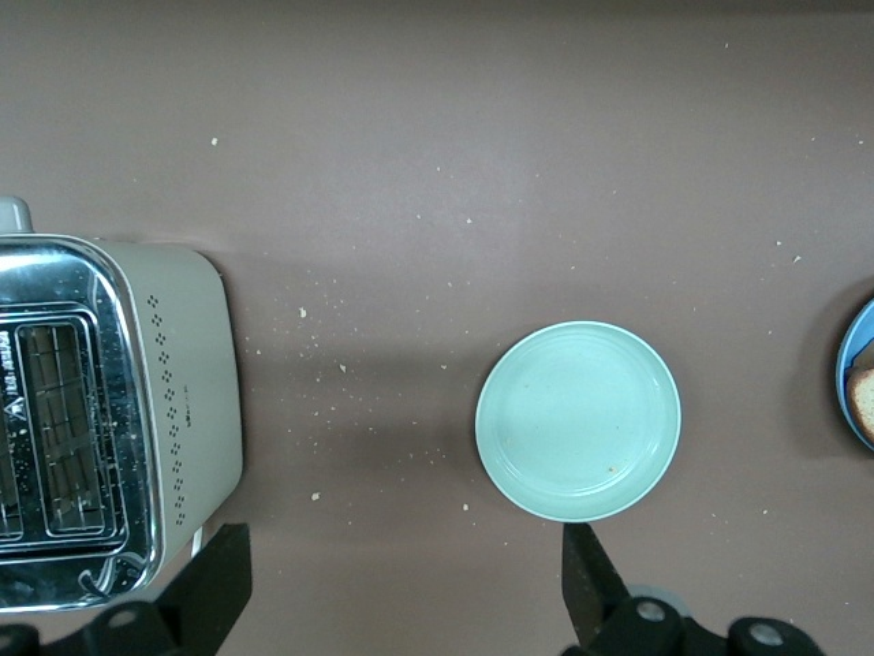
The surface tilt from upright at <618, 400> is 86°.
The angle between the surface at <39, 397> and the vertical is 28°.
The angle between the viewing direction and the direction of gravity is 6°.
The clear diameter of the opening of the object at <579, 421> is 19 cm.
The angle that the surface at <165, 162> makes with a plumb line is 90°.
